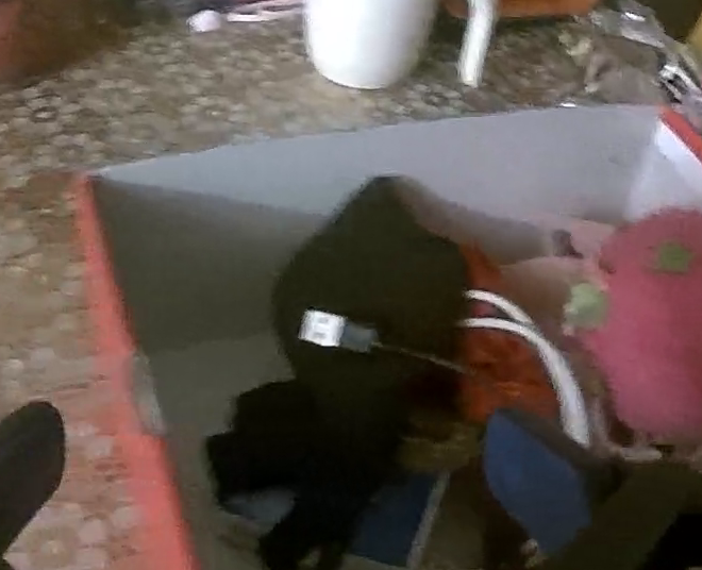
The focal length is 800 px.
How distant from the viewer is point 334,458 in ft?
0.868

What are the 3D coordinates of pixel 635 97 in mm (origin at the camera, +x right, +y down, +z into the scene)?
(216, -137, 559)

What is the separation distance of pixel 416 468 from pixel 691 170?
200mm

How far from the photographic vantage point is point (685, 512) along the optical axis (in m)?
0.086

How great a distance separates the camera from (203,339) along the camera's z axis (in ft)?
1.153

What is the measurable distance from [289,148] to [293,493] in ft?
0.430

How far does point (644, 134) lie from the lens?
0.374m

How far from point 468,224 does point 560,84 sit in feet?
0.914

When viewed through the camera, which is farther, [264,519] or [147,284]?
[147,284]

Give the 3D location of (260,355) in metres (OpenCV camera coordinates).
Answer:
(-0.041, 0.032, 0.355)

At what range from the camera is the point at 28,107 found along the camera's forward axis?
1.553ft

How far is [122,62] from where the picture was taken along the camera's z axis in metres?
0.526

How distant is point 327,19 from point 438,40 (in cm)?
12.7

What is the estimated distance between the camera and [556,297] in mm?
363

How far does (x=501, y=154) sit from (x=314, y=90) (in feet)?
0.710

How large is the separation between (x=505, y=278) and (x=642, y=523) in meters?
0.288

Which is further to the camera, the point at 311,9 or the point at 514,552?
the point at 311,9

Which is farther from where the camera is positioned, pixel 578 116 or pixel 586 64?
pixel 586 64

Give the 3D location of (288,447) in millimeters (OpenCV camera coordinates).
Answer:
(-22, 58, 277)

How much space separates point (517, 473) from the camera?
0.400 feet

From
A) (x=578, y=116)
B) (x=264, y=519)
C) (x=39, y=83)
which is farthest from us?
(x=39, y=83)

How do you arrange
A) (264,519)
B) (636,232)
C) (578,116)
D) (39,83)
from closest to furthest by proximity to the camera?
(264,519) < (636,232) < (578,116) < (39,83)

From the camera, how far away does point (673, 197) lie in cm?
37.1
